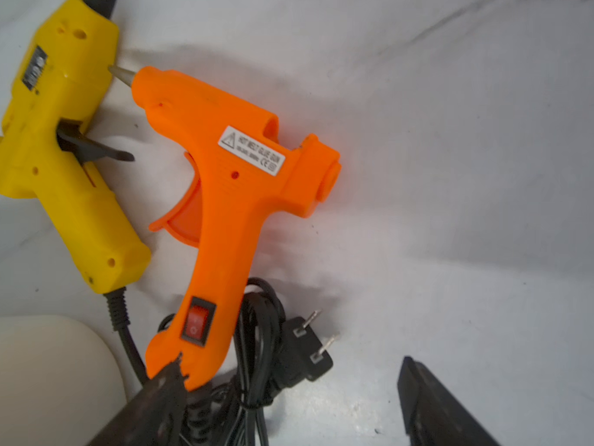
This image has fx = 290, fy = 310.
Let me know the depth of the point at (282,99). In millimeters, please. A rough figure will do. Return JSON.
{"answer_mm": 134}
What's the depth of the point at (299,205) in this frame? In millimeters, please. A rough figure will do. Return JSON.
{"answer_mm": 111}
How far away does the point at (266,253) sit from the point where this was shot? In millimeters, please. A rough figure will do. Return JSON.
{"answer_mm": 147}
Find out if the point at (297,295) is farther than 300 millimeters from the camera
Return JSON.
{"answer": false}
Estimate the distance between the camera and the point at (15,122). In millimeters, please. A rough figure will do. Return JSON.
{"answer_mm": 145}
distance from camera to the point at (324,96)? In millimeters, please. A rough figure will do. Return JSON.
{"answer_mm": 129}
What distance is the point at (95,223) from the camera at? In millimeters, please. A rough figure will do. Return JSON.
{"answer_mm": 145}
